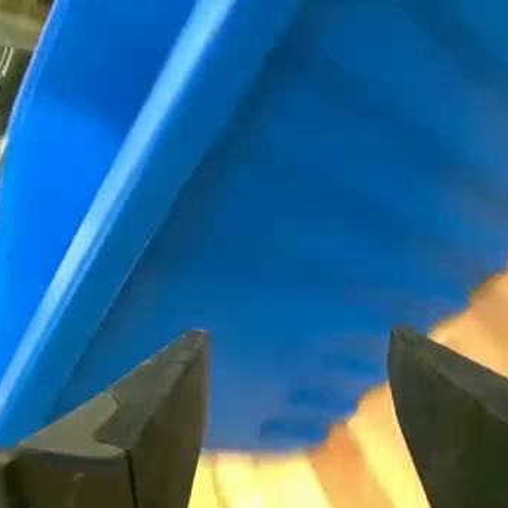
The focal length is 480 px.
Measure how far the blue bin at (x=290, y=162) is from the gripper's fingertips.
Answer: 0.069 meters
